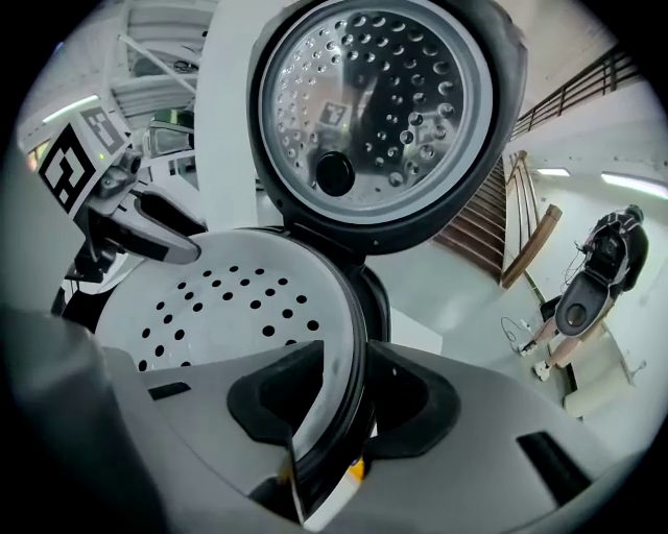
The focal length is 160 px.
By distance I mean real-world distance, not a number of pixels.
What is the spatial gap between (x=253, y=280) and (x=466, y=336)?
1605 mm

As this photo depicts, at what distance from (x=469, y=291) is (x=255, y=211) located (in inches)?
83.29

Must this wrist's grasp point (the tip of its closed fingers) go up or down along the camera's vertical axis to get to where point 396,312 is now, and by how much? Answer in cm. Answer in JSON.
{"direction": "down", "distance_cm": 6.6}

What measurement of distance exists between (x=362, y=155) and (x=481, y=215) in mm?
3146

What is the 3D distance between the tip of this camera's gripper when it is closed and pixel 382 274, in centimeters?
138.8

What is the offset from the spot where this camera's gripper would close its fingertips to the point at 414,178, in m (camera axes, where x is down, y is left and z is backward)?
(-0.125, -0.068, -0.007)

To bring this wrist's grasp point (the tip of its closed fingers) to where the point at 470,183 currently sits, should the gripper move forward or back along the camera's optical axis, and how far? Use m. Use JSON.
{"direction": "back", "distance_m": 0.023}

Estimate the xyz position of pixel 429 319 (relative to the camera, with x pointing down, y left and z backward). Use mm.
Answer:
(451, -726, -1163)

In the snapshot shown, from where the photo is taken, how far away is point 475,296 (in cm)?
141.0

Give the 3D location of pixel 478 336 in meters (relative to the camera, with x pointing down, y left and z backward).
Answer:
(0.648, -1.244, -1.083)

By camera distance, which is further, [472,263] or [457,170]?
[472,263]

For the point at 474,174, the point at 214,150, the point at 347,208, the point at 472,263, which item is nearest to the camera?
the point at 474,174

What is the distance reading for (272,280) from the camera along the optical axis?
0.522ft

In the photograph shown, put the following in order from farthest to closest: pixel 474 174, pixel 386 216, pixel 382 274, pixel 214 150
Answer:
1. pixel 382 274
2. pixel 214 150
3. pixel 386 216
4. pixel 474 174

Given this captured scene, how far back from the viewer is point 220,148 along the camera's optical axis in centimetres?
50.4

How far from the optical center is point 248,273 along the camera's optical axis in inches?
6.39

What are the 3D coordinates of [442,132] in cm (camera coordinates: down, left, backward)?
(-9.7, -7.3, -8.2)

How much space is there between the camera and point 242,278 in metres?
0.159

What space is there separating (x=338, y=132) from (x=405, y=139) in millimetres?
62

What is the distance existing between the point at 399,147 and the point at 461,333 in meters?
1.562

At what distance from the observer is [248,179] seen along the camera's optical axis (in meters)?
0.697

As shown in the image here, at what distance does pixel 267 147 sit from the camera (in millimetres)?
158

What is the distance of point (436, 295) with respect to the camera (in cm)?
135.4

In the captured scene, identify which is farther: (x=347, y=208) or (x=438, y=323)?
(x=438, y=323)

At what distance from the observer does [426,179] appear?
0.356ft

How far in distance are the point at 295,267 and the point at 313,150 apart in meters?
0.125

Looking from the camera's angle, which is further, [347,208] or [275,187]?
[275,187]
